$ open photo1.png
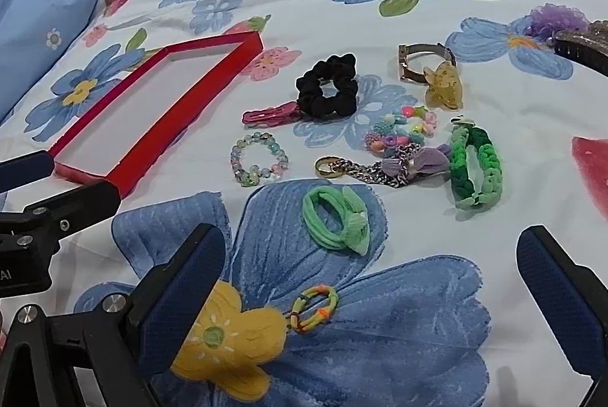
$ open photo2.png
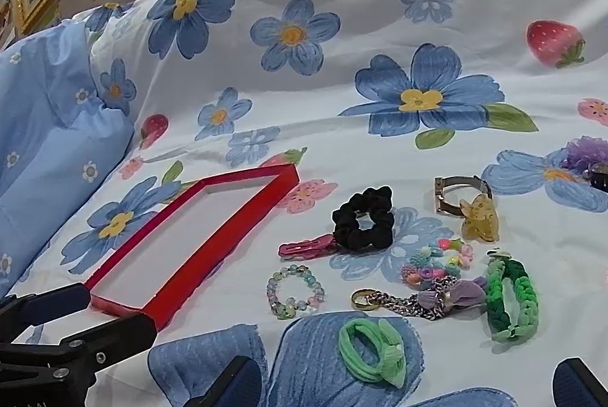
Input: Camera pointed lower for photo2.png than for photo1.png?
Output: no
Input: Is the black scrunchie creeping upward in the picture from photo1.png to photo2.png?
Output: no
